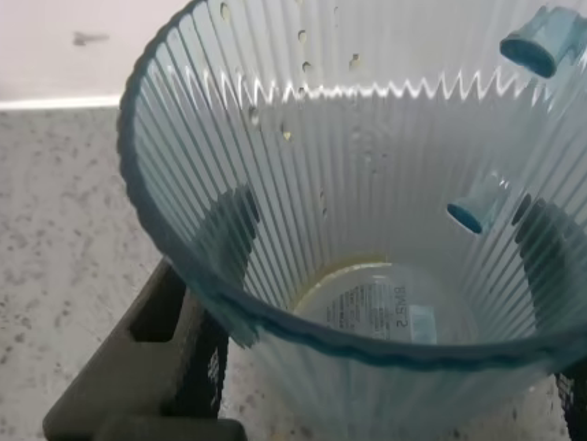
camera to the spot at pixel (112, 319) distance pls
(Unit: centimeters) Format: JSON
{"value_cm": 19.0}
Tell me how far into the scene the spot at pixel (10, 47) sits, measured from the camera. (Unit: centimeters) Format: JSON
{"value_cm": 24.6}
Camera distance of the spot at pixel (89, 110)? (Unit: centimeters) Format: JSON
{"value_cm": 26.8}
How far away from the viewer does the spot at pixel (163, 433) sit? (Unit: centimeters) Format: JSON
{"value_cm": 6.3}
Give me the direct distance from the spot at pixel (112, 319) to the spot at pixel (12, 323). (Unit: centimeters) Format: JSON
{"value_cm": 4.1}
what is distance of the spot at pixel (4, 84) to the camera
(Unit: centimeters) Format: JSON
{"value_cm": 26.4}
distance from the spot at pixel (89, 110) to the spot at pixel (4, 84)? (Unit: centimeters) Format: JSON
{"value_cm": 4.4}
Compute the norm of the vector from the spot at pixel (10, 47) to the spot at pixel (163, 433). (Unit: centimeters) Format: JSON
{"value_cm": 25.1}
